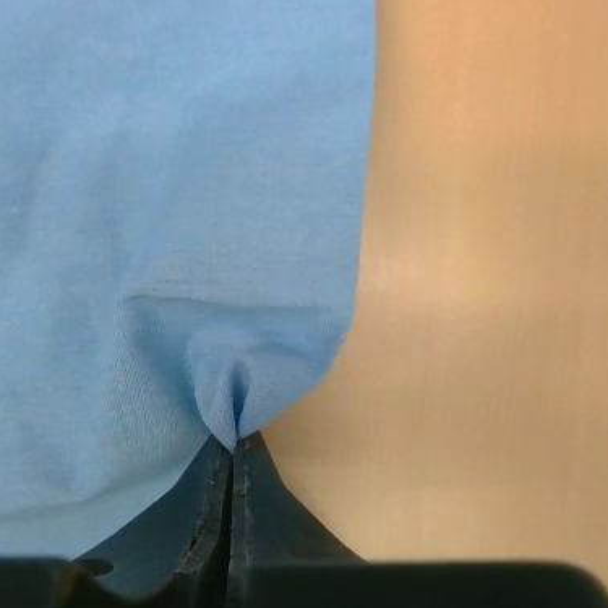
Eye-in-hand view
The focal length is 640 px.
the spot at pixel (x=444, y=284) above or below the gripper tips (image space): above
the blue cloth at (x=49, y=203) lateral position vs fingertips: 1.9 inches to the left
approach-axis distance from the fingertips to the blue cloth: 2.2 inches
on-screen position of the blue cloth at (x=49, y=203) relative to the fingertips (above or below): above
